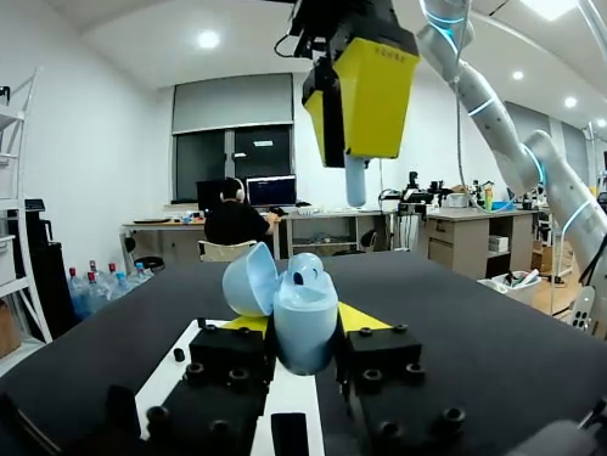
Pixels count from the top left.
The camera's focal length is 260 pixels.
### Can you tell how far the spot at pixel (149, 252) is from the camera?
approx. 2598 mm

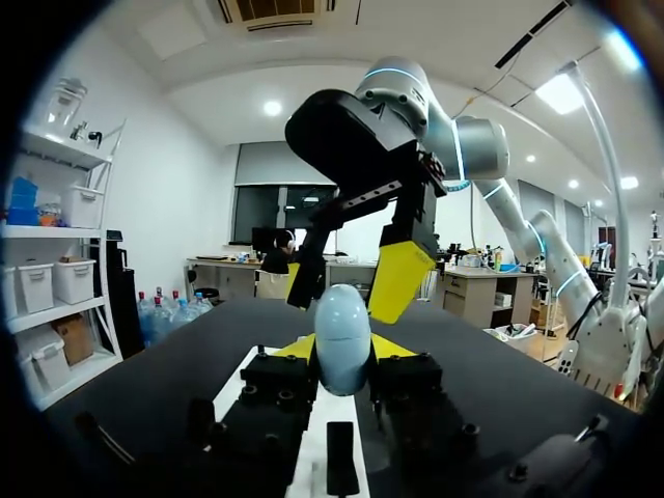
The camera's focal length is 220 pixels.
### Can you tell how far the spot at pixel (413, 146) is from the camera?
approx. 120 mm

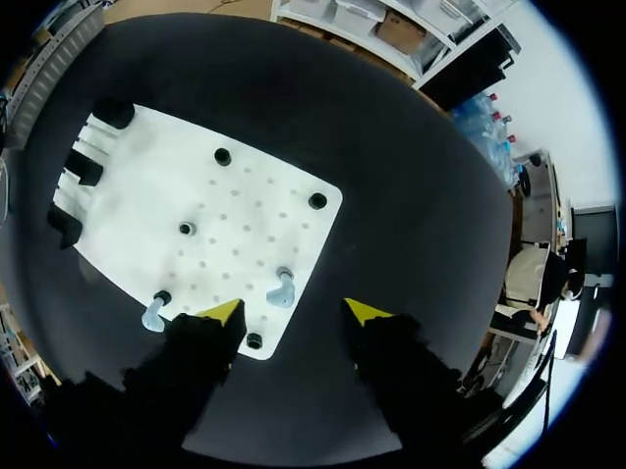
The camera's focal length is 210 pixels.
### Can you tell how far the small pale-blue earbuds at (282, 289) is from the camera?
approx. 124 mm

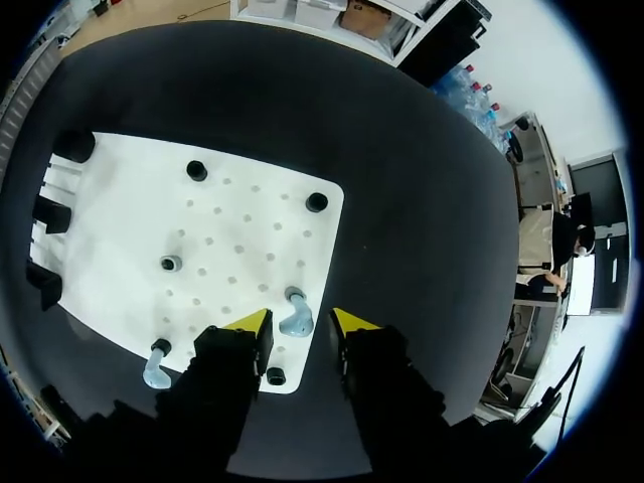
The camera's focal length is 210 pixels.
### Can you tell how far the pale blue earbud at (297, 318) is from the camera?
approx. 101 mm

